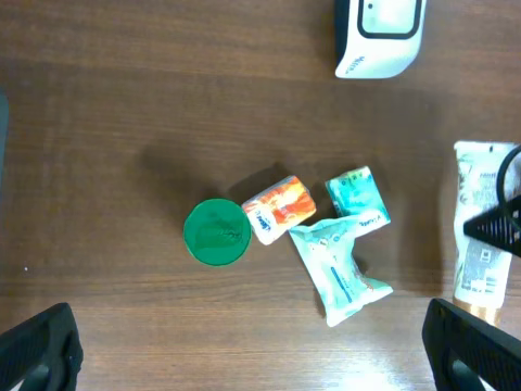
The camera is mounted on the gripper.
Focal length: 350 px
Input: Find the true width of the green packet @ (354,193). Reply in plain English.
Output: The estimated width of the green packet @ (354,193) is 5.5 cm.
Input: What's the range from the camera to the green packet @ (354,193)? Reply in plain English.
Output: The z-distance from the camera to the green packet @ (354,193) is 41.7 cm.
